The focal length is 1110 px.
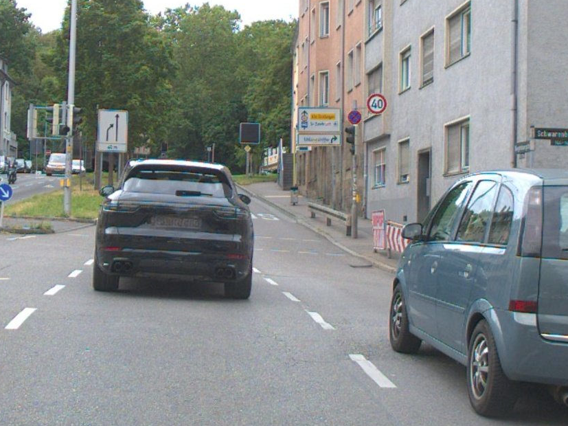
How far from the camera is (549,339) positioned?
6.68 meters

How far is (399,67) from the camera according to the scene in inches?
1403

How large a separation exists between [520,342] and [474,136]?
20194 mm

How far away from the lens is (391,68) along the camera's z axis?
120 ft

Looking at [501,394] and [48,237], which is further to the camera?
[48,237]

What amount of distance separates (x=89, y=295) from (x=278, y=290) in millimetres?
3603

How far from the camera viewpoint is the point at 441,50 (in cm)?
3012

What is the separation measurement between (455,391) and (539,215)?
166cm

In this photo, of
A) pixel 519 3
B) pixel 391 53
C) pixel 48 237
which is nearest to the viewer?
pixel 519 3

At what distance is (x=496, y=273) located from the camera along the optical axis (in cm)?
740

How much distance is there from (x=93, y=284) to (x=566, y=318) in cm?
893

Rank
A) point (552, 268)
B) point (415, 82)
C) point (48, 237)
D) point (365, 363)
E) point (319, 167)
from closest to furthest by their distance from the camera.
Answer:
1. point (552, 268)
2. point (365, 363)
3. point (48, 237)
4. point (415, 82)
5. point (319, 167)

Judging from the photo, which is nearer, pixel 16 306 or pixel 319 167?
pixel 16 306

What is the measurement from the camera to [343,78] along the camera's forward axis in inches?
1831

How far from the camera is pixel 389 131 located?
120ft

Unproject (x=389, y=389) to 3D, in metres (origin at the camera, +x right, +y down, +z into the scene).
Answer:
(0.74, 1.20, 8.06)

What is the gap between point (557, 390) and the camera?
22.8 ft

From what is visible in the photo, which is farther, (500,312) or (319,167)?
(319,167)

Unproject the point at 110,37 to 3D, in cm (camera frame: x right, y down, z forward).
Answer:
(-735, -707, 4632)

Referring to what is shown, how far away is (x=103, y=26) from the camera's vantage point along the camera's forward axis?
152ft

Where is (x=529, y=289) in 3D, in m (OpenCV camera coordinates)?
(1.46, 0.43, 6.79)

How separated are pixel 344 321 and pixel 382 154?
26784 millimetres

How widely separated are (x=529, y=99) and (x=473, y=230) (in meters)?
15.1
